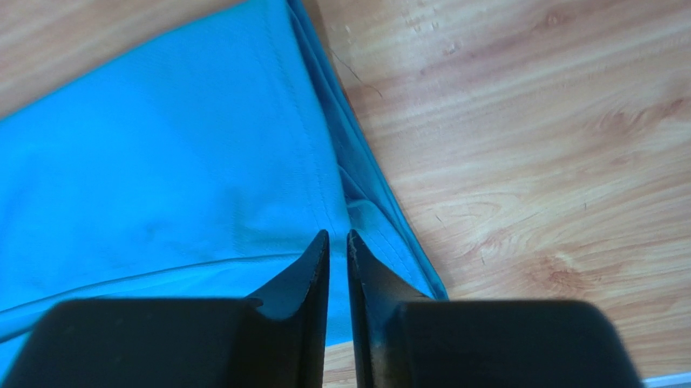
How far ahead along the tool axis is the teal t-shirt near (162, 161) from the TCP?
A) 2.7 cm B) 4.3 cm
B) 4.3 cm
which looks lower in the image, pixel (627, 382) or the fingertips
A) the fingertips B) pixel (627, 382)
B) pixel (627, 382)
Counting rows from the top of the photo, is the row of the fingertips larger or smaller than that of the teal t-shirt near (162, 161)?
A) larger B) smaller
A) larger
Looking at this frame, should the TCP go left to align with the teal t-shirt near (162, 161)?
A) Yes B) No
A) Yes
